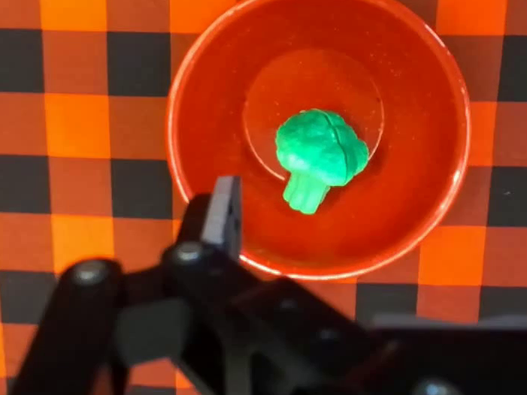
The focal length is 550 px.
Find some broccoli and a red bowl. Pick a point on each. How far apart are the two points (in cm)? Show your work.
Broccoli: pixel (322, 152), depth ≈ 29.8 cm
Red bowl: pixel (323, 24), depth ≈ 31.7 cm
Offset in the image plane ≈ 7.3 cm
Depth offset = 31.7 - 29.8 = 1.9 cm
Straight-line distance = sqrt(offset in the image plane^2 + depth offset^2) = sqrt(7.3^2 + 1.9^2) = 7.5 cm
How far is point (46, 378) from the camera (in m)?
0.082
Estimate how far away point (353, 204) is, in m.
0.342
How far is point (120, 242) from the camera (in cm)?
38.0
